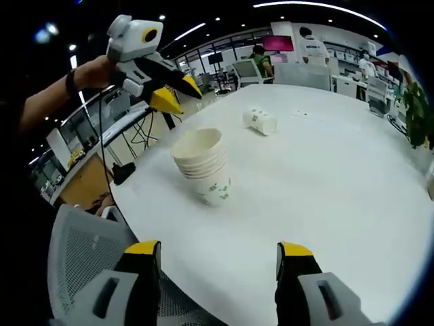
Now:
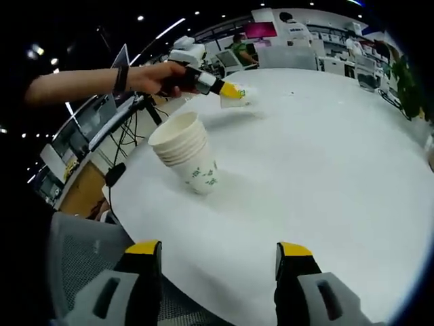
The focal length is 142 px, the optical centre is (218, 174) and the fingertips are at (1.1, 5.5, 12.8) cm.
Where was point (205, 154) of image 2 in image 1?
[224, 171]
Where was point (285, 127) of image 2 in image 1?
[295, 148]
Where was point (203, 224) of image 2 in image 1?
[211, 234]
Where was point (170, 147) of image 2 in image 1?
[193, 162]
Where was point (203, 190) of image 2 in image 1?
[215, 203]
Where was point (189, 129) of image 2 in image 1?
[213, 148]
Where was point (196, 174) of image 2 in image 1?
[213, 188]
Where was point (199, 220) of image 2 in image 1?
[207, 230]
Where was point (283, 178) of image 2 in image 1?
[289, 198]
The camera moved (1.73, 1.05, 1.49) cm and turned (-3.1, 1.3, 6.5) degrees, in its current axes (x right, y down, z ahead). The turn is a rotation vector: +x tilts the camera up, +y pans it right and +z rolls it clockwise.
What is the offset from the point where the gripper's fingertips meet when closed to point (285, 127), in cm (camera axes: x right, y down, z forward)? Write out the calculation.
Match in image 1: (295, 148)
Lens distortion: too large to triangulate
Estimated depth: about 28.5 cm
Right of the camera: about 15.2 cm
Down from the camera: about -10.7 cm
From the fingertips = (right, down, depth) - fingertips = (15.2, -10.7, 28.5) - (1.1, 5.5, 12.8) = (14.1, -16.2, 15.7) cm
If I closed now, would that point be between the fingertips? no
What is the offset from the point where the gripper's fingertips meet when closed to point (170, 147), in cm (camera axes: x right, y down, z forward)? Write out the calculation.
Match in image 1: (193, 162)
Lens distortion: too large to triangulate
Estimated depth: about 15.3 cm
Right of the camera: about -5.4 cm
Down from the camera: about -3.1 cm
From the fingertips = (right, down, depth) - fingertips = (-5.4, -3.1, 15.3) - (1.1, 5.5, 12.8) = (-6.5, -8.6, 2.5) cm
If I closed now, would that point be between the fingertips? no
